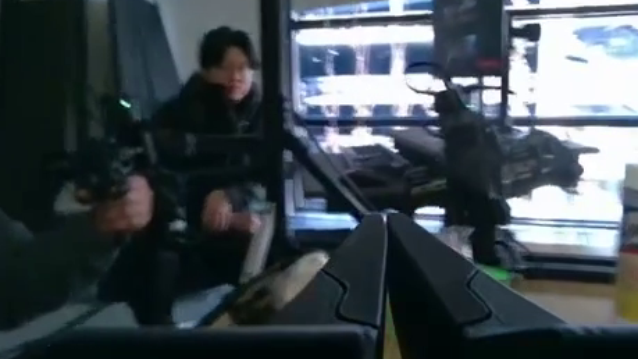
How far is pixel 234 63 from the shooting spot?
1.61 m

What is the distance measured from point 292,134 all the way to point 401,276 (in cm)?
69.4

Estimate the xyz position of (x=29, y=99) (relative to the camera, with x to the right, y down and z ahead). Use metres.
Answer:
(-1.544, -0.432, 2.485)

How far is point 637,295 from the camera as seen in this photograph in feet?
1.72

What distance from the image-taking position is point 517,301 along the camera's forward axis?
0.211 feet

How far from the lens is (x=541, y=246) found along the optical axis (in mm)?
785

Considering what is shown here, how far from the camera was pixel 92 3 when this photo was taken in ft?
8.64

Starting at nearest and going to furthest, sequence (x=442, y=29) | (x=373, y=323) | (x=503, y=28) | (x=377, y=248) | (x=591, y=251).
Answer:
(x=373, y=323), (x=377, y=248), (x=591, y=251), (x=503, y=28), (x=442, y=29)

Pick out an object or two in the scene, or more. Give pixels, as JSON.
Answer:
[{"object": "person", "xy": [217, 138]}]

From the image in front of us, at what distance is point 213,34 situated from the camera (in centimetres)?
163.4

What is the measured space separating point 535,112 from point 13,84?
337.1 cm

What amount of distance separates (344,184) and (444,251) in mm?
721

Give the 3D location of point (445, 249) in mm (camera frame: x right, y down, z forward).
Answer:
(23, 13, 82)

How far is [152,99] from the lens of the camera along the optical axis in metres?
2.77

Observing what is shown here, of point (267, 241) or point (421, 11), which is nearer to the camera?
point (267, 241)

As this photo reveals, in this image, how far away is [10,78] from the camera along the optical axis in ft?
8.22

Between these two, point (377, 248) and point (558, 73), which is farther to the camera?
point (558, 73)

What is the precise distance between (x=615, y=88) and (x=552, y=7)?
2.417ft
